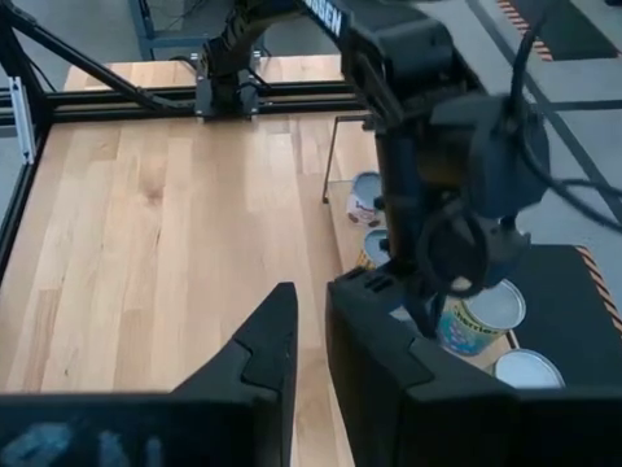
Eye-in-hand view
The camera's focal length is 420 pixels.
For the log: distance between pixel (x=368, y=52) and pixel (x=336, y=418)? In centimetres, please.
43.3 cm
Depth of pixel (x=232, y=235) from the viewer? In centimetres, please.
68.0 cm
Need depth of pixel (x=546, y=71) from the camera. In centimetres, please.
253.2 cm
